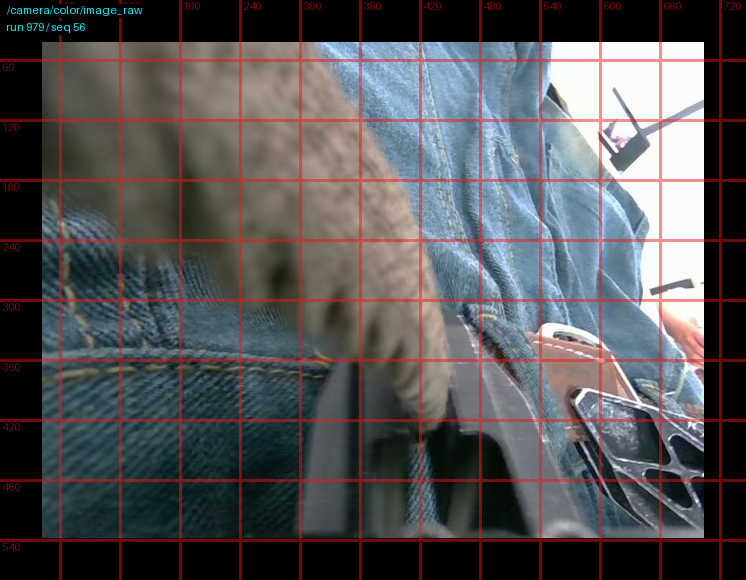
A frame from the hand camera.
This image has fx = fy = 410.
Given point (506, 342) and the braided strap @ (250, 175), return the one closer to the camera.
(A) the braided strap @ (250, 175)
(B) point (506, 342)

(A) the braided strap @ (250, 175)

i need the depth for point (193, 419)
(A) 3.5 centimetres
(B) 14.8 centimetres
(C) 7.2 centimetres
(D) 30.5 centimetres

(C) 7.2 centimetres

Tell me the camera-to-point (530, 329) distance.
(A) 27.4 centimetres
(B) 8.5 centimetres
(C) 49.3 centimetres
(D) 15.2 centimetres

(D) 15.2 centimetres

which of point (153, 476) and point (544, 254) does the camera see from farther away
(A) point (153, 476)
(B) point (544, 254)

(B) point (544, 254)

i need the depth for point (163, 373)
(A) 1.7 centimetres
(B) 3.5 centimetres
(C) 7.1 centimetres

(C) 7.1 centimetres

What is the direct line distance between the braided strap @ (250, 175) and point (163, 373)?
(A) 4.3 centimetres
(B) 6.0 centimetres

(A) 4.3 centimetres

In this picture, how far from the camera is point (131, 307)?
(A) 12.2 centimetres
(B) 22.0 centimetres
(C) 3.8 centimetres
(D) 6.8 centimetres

(D) 6.8 centimetres

